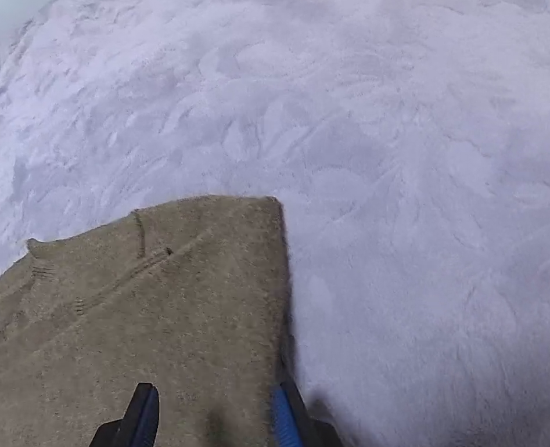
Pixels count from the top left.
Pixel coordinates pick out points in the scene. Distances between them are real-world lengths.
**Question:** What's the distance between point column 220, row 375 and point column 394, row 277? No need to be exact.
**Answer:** 85 millimeters

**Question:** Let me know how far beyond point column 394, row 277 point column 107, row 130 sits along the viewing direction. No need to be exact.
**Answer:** 127 millimeters

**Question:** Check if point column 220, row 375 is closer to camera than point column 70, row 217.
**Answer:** Yes

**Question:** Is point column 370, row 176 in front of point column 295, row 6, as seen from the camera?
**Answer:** Yes

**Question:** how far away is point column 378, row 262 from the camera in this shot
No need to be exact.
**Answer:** 146 millimeters

